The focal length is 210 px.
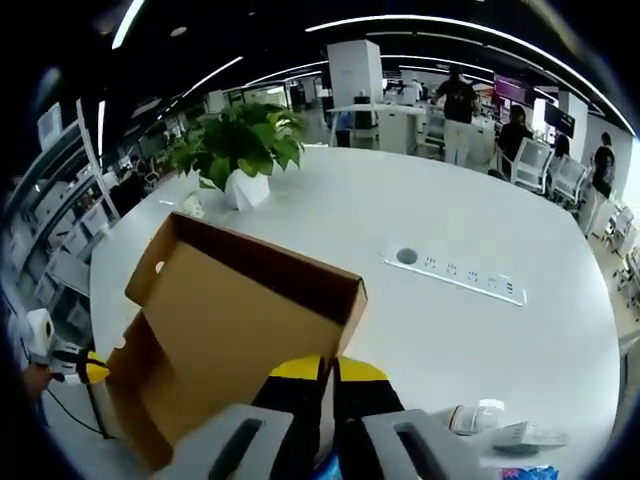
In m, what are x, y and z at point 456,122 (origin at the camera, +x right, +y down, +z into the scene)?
(1.461, -1.543, 1.719)

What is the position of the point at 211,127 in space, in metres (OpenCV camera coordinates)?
(-0.248, -0.276, 0.336)

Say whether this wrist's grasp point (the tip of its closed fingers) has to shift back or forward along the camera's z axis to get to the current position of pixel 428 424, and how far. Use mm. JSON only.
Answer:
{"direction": "back", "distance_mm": 82}

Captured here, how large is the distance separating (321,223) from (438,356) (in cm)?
35.1

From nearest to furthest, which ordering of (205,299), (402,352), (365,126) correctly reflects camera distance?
(205,299) → (402,352) → (365,126)

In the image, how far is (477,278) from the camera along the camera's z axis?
12.04 inches

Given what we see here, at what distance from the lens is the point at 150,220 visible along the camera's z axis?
68.1cm

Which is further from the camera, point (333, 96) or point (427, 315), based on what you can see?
point (333, 96)

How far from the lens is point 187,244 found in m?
0.245

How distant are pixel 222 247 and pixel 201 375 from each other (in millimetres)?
131

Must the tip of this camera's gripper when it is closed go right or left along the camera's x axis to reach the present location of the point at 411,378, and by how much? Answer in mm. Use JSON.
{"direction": "right", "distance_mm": 92}

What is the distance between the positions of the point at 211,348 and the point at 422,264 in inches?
13.30

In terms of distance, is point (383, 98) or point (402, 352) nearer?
point (402, 352)

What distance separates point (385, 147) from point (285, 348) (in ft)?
10.243

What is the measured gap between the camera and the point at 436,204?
0.477m

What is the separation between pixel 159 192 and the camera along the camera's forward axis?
98.7 cm

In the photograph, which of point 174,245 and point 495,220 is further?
point 495,220

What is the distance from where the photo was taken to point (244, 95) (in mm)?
4489

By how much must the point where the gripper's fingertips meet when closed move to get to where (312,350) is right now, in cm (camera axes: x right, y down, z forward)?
(-2.3, 1.2, 1.6)

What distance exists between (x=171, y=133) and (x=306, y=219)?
678.7 centimetres

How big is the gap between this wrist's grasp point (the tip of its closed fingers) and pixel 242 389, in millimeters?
94

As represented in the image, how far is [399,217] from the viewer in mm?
450

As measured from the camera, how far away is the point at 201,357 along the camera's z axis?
0.514 feet

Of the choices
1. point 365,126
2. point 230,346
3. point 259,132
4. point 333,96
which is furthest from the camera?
point 333,96

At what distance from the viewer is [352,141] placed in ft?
11.554

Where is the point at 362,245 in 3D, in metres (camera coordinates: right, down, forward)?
(0.065, -0.023, 0.399)

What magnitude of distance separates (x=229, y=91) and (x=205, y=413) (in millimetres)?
7020
